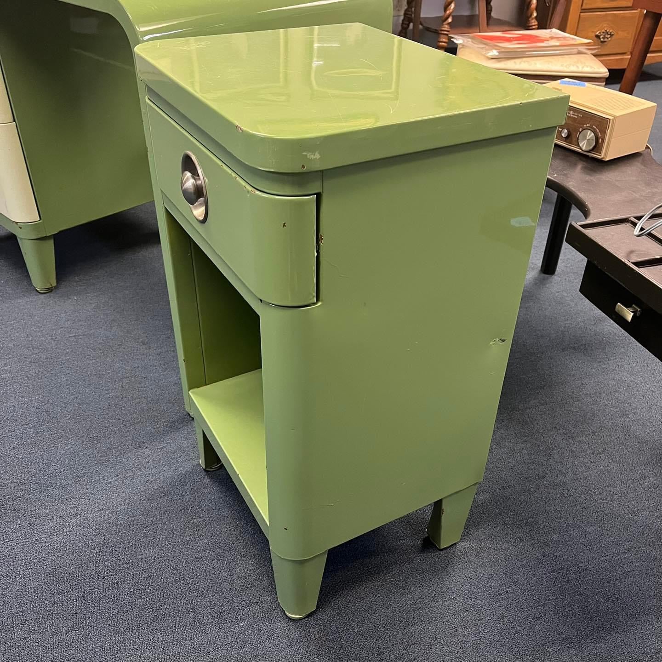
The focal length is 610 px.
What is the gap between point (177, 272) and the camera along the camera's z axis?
92 centimetres

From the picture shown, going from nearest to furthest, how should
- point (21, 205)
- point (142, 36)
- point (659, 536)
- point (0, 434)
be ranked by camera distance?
point (142, 36)
point (659, 536)
point (0, 434)
point (21, 205)

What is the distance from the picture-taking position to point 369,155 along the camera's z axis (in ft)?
1.73

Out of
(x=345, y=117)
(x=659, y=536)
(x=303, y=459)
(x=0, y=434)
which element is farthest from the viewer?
(x=0, y=434)

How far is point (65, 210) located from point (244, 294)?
110 cm

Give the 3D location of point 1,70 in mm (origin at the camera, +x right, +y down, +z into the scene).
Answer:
(-713, -564, 1314)

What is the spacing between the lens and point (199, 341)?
101 cm

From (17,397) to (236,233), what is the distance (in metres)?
0.90

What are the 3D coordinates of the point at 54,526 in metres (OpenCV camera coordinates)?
(-0.46, 0.32, 1.00)

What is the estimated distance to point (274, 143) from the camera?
494mm

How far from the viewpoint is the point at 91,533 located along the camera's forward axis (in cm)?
99

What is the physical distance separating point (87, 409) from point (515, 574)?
33.9 inches

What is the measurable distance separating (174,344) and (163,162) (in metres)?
0.70

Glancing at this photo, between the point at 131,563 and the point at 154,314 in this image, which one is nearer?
the point at 131,563

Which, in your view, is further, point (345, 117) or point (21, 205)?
point (21, 205)

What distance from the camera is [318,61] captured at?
711mm

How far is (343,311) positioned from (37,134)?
3.79 ft

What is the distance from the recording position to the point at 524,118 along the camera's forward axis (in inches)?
23.2

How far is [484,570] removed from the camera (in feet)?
3.08

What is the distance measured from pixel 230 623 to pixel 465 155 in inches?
27.6

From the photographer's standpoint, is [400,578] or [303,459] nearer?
[303,459]

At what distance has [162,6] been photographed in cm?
86

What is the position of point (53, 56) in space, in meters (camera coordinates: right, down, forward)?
(-0.64, -0.63, 1.39)
